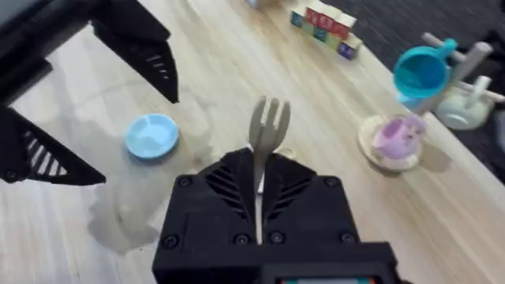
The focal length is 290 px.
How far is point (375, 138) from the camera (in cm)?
42.5
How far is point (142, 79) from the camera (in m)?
0.510
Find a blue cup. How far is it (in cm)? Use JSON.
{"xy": [423, 67], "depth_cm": 34.2}
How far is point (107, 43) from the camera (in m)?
0.266
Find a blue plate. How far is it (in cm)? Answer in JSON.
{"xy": [152, 135], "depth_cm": 45.1}
